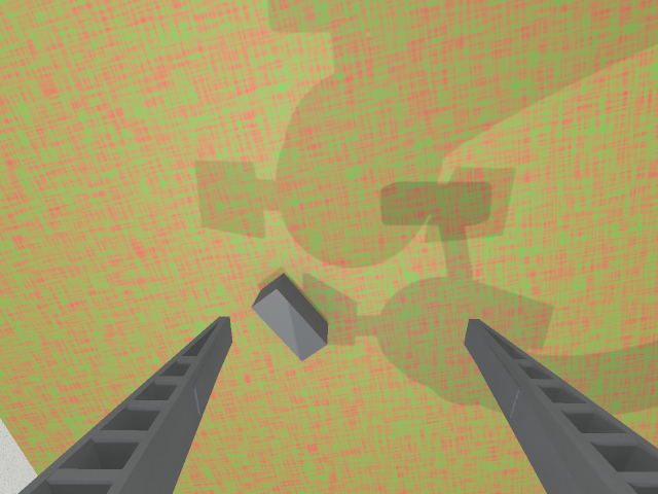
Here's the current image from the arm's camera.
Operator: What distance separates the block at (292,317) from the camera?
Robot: About 0.200 metres.
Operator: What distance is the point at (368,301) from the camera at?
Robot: Estimated at 0.224 metres.
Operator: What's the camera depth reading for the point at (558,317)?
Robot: 0.224 metres, roughly.
